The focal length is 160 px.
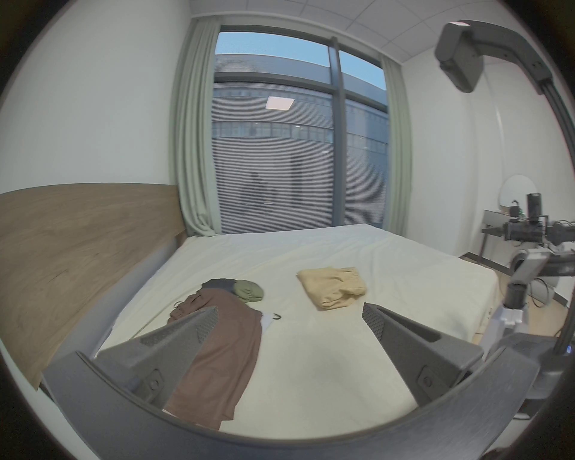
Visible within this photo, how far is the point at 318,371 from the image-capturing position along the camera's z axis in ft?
0.95

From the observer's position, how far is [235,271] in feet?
2.43

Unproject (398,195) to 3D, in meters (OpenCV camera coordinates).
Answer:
(1.451, -0.468, 1.739)

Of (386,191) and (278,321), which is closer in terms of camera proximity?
(278,321)

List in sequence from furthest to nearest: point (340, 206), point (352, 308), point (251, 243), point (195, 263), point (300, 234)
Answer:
1. point (340, 206)
2. point (300, 234)
3. point (251, 243)
4. point (195, 263)
5. point (352, 308)

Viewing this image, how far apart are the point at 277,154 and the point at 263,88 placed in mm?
753

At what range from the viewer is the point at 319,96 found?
143.4 centimetres

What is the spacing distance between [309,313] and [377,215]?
1.89 meters

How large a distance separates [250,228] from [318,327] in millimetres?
1294

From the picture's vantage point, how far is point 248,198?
151.0cm

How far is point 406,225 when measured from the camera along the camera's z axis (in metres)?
1.90

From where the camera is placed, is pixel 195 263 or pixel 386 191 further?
pixel 386 191

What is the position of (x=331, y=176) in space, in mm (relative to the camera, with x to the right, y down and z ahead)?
(512, -634, 1712)

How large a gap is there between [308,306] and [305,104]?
1888 mm

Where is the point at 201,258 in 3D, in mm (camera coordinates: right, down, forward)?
(-530, 167, 876)

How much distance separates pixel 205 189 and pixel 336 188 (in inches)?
53.65

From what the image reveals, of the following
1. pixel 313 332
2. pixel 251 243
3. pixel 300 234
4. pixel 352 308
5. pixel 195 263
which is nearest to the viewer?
pixel 313 332

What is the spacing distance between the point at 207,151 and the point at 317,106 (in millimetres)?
1299

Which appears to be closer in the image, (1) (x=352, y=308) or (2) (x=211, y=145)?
(1) (x=352, y=308)

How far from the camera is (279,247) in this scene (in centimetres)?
107.2

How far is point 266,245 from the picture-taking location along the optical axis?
112.5 cm

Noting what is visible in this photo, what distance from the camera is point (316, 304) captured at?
1.754 ft

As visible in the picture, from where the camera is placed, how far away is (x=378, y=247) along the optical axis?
1.05 m
